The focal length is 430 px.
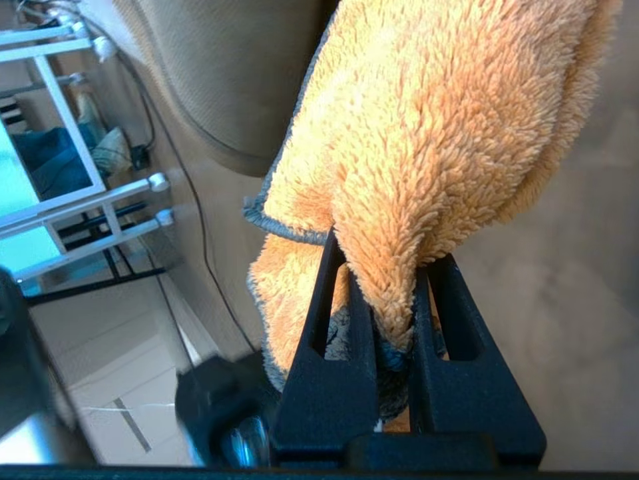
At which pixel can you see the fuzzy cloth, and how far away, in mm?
(452, 120), 88 mm

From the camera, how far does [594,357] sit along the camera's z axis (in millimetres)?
283

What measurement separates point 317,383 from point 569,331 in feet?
0.927

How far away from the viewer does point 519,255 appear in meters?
0.307

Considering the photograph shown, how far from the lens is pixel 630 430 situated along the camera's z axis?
0.916ft

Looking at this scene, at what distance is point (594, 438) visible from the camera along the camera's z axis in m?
0.309

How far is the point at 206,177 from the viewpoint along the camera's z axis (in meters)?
0.910

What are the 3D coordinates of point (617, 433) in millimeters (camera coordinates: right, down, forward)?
(213, 138, 289)

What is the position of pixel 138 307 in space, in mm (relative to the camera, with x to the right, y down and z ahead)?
(-989, 368, 2402)

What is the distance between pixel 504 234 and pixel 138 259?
6.643ft

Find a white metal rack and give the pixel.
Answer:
(20,133)

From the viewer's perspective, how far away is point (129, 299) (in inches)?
95.00

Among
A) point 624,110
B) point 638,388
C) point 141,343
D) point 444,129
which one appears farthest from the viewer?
point 141,343

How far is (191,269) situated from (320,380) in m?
1.391

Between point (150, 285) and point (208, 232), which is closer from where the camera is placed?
point (208, 232)

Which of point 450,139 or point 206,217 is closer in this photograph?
point 450,139

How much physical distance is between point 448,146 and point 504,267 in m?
0.265

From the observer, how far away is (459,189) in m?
0.090

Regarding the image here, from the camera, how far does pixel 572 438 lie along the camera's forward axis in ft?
1.077
